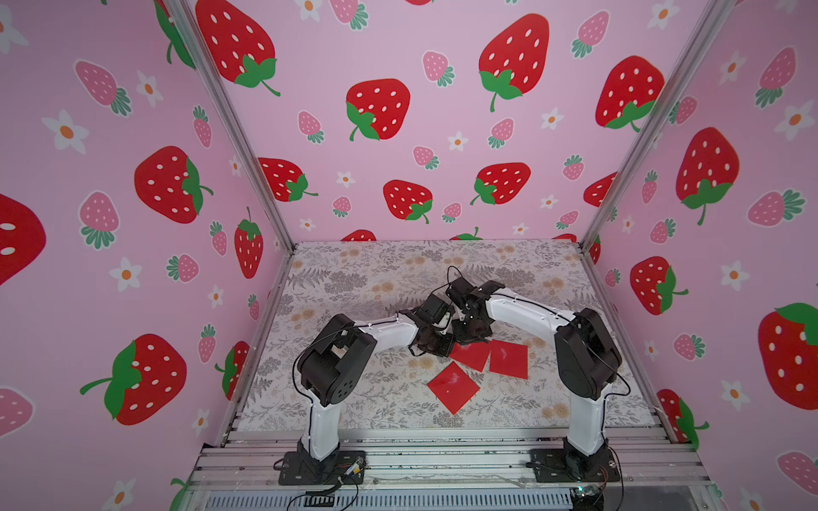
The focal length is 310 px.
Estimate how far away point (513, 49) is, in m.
0.769
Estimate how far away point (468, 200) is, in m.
1.126
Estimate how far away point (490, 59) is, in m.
0.795
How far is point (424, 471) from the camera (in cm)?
75.9
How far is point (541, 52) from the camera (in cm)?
78.2
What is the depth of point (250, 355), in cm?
99.4
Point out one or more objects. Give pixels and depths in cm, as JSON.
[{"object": "aluminium base rail", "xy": [407, 469], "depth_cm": 76.3}]
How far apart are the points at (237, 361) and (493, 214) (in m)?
0.980
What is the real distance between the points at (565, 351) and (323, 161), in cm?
88.8
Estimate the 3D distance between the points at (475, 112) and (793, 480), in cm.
105.0
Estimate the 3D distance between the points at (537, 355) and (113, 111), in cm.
112.5
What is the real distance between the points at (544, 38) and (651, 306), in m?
0.786
